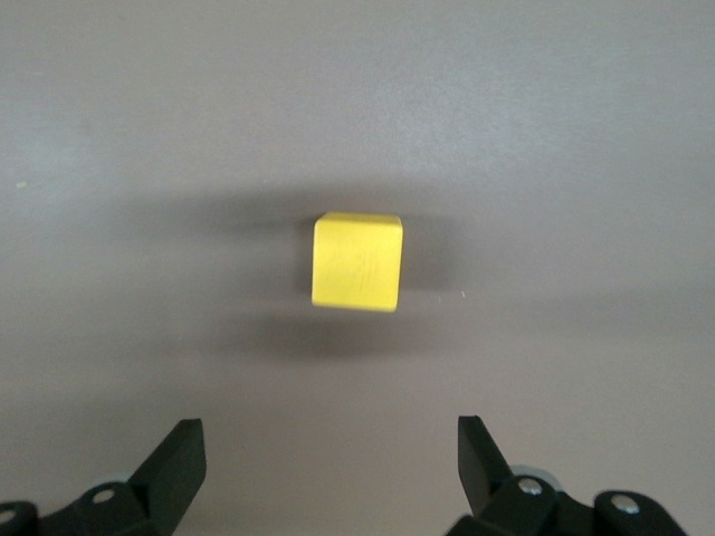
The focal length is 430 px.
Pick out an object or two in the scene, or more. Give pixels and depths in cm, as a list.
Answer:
- block [355, 260]: 25.8 cm

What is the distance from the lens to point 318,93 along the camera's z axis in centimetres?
27.7

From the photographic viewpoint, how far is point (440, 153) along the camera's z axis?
11.10 inches

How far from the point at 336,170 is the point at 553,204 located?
146 mm

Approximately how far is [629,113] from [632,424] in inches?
8.73

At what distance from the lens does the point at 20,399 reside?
33.7 cm

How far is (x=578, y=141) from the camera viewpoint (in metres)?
0.276

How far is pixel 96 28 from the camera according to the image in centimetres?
27.4

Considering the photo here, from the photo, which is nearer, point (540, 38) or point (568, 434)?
point (540, 38)

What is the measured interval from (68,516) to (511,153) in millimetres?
279

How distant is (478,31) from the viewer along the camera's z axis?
26.4 cm

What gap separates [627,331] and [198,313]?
30.7 centimetres

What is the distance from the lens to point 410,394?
321 mm

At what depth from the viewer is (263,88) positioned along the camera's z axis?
10.93 inches

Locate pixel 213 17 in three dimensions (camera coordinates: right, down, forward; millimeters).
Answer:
(-92, -159, 269)

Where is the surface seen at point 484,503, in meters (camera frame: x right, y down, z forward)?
(0.034, 0.064, 0.117)

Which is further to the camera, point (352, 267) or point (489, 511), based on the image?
point (352, 267)

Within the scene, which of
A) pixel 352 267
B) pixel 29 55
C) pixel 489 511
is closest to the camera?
pixel 489 511
